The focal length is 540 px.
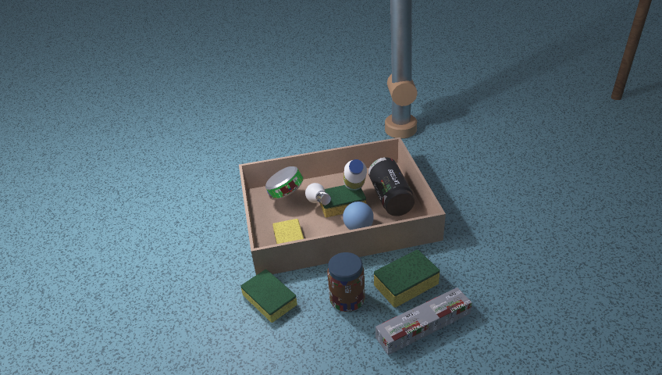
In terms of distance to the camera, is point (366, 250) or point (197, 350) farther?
point (366, 250)

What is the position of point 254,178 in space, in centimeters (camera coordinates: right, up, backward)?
(-18.5, 2.2, -131.0)

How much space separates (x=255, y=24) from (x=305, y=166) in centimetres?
107.9

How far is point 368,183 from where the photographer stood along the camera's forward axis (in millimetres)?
1314

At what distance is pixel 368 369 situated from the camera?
918mm

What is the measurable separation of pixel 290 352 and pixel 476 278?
39.0cm

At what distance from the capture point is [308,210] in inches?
49.14

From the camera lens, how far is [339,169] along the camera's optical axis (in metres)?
1.348

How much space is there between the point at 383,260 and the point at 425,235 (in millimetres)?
102

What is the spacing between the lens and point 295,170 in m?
1.210

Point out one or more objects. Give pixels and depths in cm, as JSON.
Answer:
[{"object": "jar", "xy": [346, 281], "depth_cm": 96.1}, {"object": "sponge", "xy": [268, 295], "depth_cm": 102.1}, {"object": "bottle", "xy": [354, 174], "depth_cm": 113.9}, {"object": "can", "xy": [284, 182], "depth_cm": 118.7}]

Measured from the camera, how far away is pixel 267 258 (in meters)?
1.072

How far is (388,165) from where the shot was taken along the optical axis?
124.7 centimetres

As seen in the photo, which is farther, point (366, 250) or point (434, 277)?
point (366, 250)

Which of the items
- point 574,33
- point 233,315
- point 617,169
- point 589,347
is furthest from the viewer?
point 574,33

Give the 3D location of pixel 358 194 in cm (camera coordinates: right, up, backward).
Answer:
(6.3, -1.5, -123.2)

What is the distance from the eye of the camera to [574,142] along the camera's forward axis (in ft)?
4.612

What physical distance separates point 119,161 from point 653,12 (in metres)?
1.976
